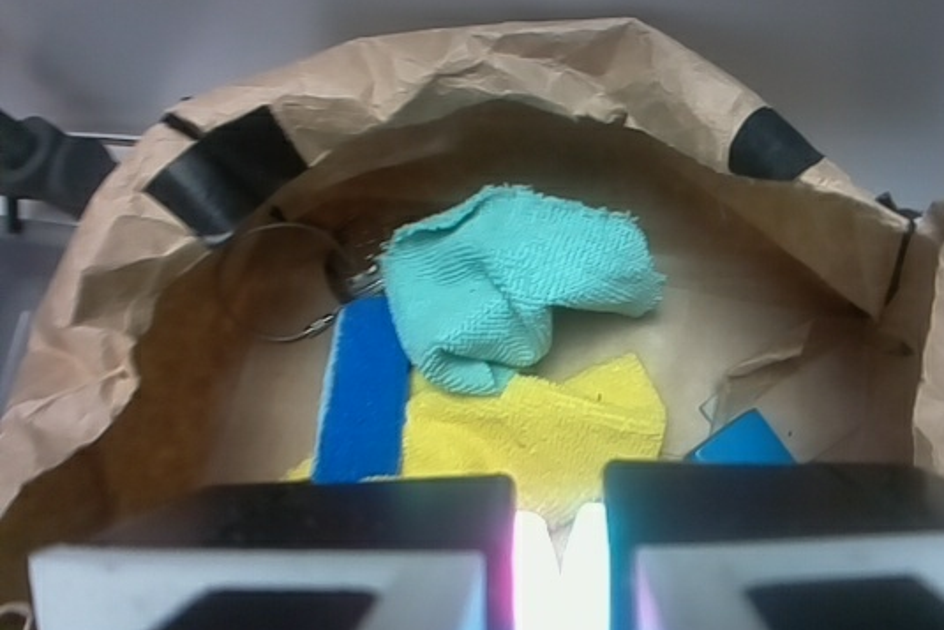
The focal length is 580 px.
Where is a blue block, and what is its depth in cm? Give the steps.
Location: (366, 371)
Edges: (323, 386), (407, 397)
Apparent size = √((407 - 323)² + (397 - 386)²) = 85 px
Actual size ≈ 3.0 cm
Depth = focal length · actual size / apparent size = 580 · 3.0 / 85 = 20.5 cm
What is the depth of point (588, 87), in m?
0.158
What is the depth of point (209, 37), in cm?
21.4
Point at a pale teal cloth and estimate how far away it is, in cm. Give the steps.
Location: (477, 274)
Edges: (399, 334), (634, 222)
Apparent size = √((634 - 399)² + (334 - 222)²) = 260 px
Actual size ≈ 9.0 cm
Depth = focal length · actual size / apparent size = 580 · 9.0 / 260 = 20.1 cm
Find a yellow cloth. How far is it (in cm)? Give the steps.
Location: (547, 433)
Edges: (403, 456), (661, 435)
Apparent size = √((661 - 403)² + (456 - 435)²) = 259 px
Actual size ≈ 9.4 cm
Depth = focal length · actual size / apparent size = 580 · 9.4 / 259 = 21.1 cm
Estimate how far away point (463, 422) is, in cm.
21.8
